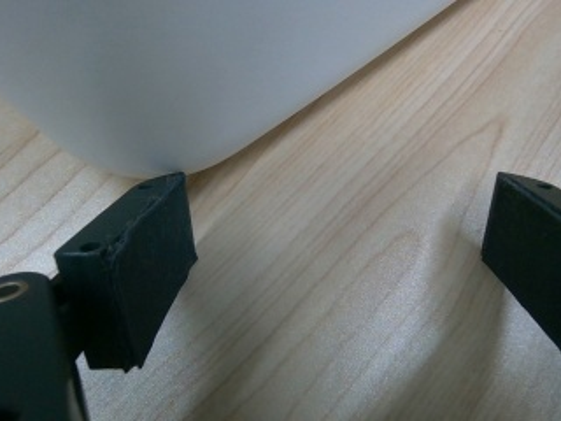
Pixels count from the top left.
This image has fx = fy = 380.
In this picture, how far from the camera is point (449, 65)? Report lengths in centimeters. Leave out the unit.
Answer: 12.4
Could you work out the distance between point (330, 162) and point (395, 162)? Report lengths in centimeters. Leave out the unit.
Answer: 1.9
Give the depth of point (432, 197) relative to the camera. Report lengths in centimeters. Leave out the unit.
Answer: 10.6
Point (337, 107) to point (251, 346), how far? Report lengths in centimeters. Leave out the unit.
Answer: 7.6
Measure the straight-line distance from point (432, 197) to point (449, 65). Report lengths in centimeters. Leave out the unit.
Answer: 5.1
Range to point (293, 151)? Report lengths in centimeters. Leave out the unit.
Answer: 11.6
